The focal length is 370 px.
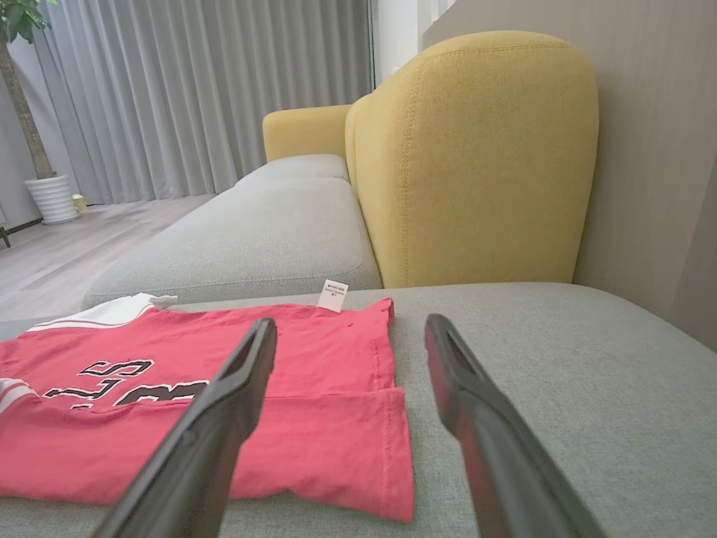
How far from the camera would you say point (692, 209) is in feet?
1.400

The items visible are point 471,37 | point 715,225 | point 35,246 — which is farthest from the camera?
point 35,246

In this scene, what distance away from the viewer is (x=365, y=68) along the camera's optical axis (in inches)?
137.55

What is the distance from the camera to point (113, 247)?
2.113m

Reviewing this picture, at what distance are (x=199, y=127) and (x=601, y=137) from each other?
3.706 metres

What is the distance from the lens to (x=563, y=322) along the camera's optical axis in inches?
14.70

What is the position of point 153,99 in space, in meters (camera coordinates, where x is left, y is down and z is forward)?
(1.882, -1.552, 3.397)

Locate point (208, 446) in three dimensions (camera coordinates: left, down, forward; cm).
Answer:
(2.9, 3.4, 6.7)

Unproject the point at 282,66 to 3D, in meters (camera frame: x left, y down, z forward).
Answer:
(0.690, -1.827, 3.439)

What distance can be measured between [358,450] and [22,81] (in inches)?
167.57

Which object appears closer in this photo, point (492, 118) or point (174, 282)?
point (492, 118)

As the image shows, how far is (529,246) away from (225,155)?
359.2 cm

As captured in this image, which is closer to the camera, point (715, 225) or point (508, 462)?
point (508, 462)

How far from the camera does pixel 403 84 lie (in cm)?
55.6

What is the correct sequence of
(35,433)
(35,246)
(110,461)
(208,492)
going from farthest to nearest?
(35,246)
(35,433)
(110,461)
(208,492)

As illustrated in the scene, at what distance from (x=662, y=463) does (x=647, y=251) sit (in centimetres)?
36.9

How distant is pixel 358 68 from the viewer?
3490mm

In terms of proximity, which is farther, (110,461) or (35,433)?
(35,433)

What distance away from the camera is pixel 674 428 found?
0.239 m

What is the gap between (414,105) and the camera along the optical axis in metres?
0.528

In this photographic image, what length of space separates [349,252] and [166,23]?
3663 mm

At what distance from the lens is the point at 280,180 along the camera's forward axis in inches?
60.62

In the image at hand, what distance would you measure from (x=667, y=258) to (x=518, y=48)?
0.330 meters
